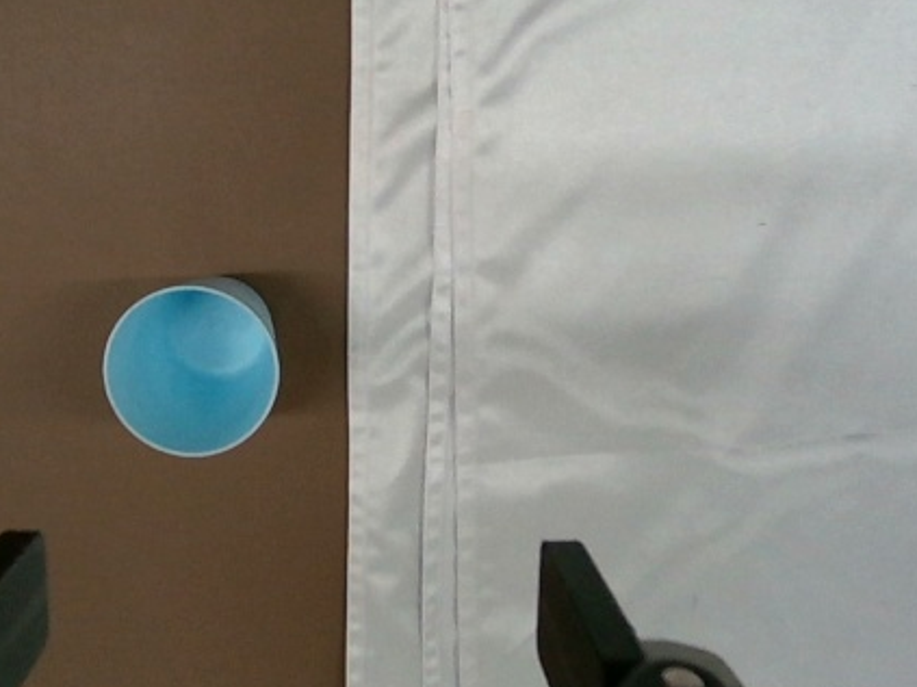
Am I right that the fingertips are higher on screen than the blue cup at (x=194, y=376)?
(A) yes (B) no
B
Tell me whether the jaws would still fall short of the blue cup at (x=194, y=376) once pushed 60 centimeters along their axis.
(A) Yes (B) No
B
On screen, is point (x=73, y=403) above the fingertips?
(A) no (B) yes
B
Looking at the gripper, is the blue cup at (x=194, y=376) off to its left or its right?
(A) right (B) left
B
